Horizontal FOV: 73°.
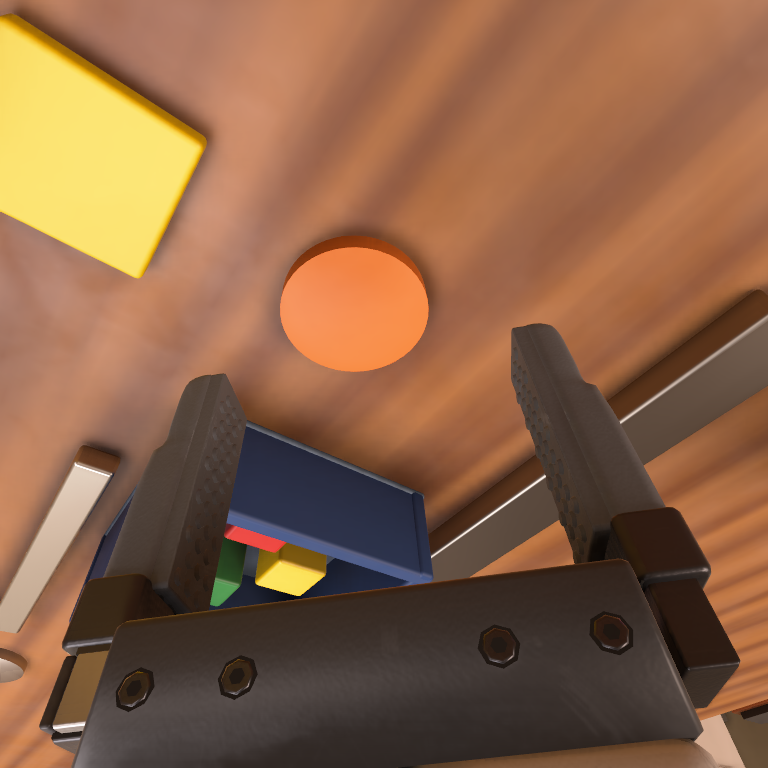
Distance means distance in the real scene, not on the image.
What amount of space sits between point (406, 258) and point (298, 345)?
4.8 cm

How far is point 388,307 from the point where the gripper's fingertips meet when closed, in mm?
49

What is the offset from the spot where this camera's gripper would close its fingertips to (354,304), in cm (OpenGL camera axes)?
(-0.7, 2.4, -4.1)

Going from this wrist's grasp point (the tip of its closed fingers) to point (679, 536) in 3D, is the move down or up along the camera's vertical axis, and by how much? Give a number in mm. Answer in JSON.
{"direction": "down", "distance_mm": 25}

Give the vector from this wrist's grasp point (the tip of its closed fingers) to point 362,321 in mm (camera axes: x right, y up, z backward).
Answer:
(-4, 19, -46)

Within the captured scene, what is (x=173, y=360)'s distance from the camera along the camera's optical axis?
195mm

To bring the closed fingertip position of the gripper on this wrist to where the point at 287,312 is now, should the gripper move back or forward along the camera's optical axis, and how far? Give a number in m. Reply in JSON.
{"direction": "forward", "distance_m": 0.043}

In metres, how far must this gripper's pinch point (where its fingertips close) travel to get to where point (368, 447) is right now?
0.108

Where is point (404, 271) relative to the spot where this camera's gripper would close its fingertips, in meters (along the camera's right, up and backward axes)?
(0.010, 0.034, -0.036)

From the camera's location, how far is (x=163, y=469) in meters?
0.104

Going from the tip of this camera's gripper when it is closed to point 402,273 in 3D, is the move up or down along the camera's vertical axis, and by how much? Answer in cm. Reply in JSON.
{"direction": "up", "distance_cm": 3.3}

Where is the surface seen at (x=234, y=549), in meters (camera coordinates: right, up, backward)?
(-0.076, -0.084, -0.263)

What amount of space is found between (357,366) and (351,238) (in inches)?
1.86

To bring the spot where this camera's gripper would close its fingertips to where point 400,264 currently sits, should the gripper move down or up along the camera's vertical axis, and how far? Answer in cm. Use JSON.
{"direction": "up", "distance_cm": 3.6}

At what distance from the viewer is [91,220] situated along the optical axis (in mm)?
150

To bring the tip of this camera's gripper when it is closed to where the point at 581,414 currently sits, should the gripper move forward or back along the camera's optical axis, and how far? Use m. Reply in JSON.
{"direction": "back", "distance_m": 0.033}

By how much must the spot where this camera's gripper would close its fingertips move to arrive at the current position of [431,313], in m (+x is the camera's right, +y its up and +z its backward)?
(0.020, 0.023, -0.057)

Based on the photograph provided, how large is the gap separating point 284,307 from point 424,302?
0.153 ft

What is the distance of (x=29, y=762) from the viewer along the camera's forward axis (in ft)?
1.714

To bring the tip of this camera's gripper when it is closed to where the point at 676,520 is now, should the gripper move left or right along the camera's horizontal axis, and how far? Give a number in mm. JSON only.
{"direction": "right", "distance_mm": 47}
